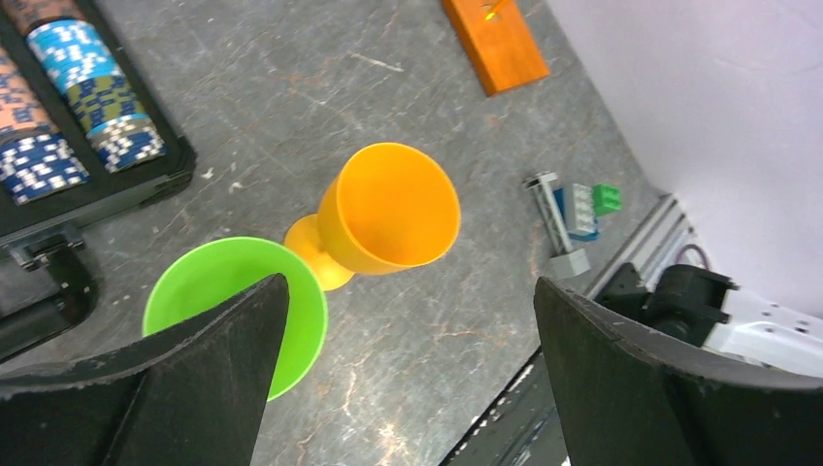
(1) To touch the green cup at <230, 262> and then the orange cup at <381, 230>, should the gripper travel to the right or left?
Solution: right
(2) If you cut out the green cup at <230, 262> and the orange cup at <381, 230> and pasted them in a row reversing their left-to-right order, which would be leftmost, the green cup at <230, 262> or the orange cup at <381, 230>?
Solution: the orange cup
